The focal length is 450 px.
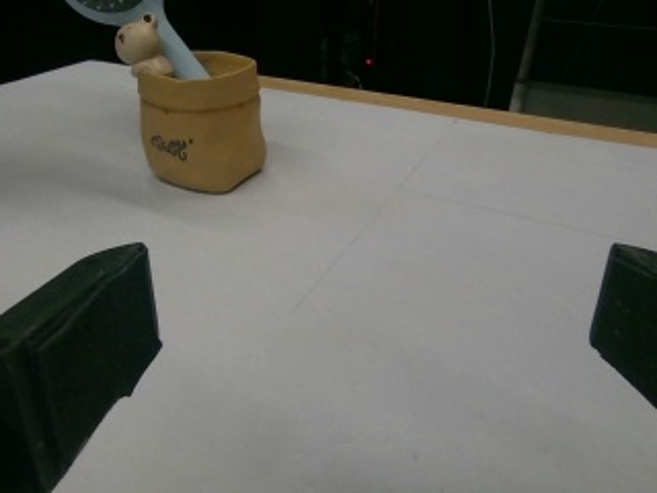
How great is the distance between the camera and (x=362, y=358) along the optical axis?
18.7 cm

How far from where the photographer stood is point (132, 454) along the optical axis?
0.509ft

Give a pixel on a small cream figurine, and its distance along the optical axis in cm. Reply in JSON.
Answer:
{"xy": [142, 42], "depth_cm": 26.6}

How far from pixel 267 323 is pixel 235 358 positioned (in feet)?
0.08

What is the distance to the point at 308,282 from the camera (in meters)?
0.23

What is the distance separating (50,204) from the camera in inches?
11.72

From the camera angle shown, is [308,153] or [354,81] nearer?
[308,153]

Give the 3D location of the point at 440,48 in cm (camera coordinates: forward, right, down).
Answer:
(162.9, 41.3, -72.9)

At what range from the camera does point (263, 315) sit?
0.21 metres

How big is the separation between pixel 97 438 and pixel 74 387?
0.12m

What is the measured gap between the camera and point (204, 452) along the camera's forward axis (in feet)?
0.51

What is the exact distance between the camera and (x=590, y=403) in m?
0.17

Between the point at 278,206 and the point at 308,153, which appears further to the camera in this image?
the point at 308,153

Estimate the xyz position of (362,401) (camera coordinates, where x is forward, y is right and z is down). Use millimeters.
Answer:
(170, 13, 59)

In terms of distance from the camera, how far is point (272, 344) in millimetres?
194

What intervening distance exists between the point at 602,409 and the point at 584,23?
1566 millimetres

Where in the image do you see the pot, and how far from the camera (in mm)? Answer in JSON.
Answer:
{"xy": [202, 122], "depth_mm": 274}

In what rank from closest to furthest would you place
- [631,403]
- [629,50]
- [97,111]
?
[631,403], [97,111], [629,50]

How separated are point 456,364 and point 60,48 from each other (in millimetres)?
1178
